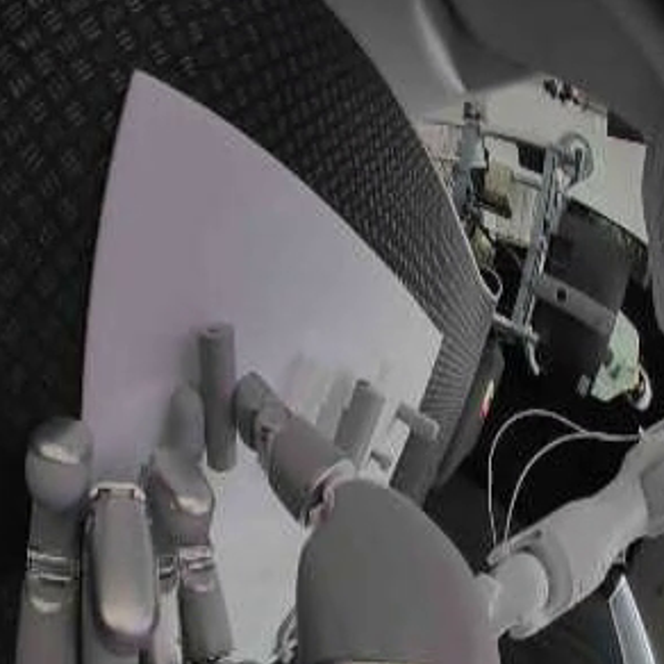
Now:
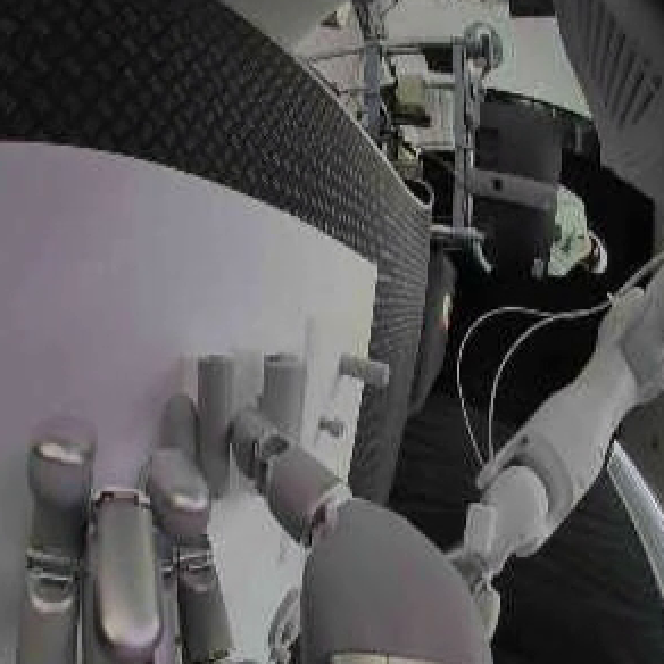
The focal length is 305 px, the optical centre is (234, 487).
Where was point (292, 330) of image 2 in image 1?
[369, 364]
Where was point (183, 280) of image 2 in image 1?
[314, 295]
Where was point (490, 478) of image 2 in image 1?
[500, 558]
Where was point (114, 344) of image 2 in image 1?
[261, 321]
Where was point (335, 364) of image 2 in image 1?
[395, 407]
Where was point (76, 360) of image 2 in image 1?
[234, 320]
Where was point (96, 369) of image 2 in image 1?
[244, 334]
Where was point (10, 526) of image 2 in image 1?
[146, 426]
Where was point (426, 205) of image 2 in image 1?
[492, 293]
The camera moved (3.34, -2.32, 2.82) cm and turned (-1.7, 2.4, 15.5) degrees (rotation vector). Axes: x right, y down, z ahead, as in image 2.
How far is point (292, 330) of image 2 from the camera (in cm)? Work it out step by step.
In image 1: (369, 364)
Lens distortion: too large to triangulate
Depth ≈ 18.3 cm
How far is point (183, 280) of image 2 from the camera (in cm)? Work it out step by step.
In image 1: (314, 295)
Lens distortion: too large to triangulate
Depth ≈ 11.5 cm
